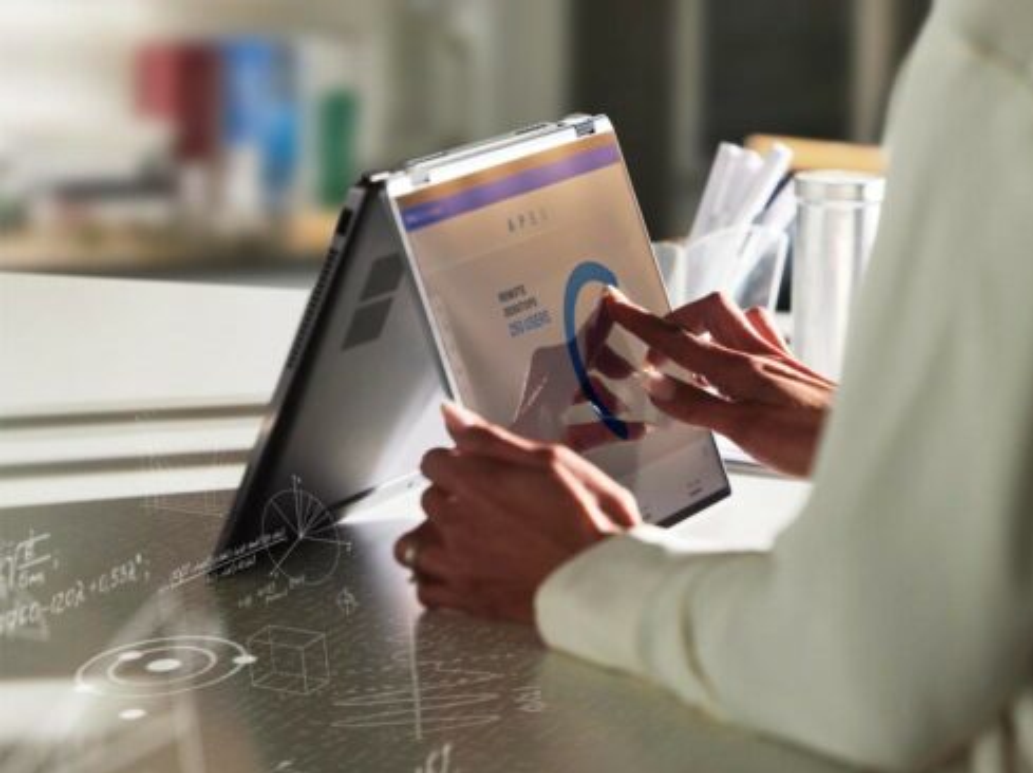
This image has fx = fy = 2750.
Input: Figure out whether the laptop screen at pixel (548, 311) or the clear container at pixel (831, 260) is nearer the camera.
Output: The laptop screen is nearer the lens.
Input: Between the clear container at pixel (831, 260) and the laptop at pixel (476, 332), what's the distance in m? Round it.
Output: About 0.3m.
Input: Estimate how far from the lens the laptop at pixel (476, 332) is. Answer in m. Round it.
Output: Maybe 1.3m.
